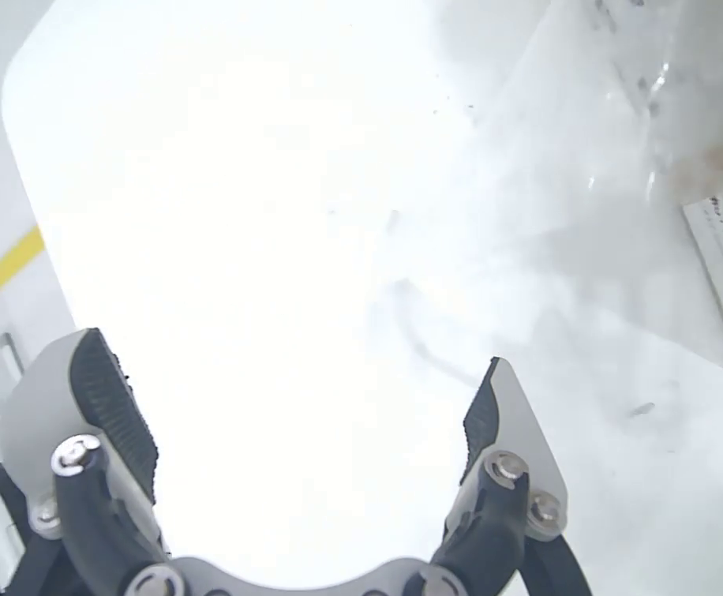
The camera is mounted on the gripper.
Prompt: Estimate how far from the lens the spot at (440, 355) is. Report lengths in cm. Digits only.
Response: 24.3

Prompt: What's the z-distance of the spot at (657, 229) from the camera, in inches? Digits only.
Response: 8.0

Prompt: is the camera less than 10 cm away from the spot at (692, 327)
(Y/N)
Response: N

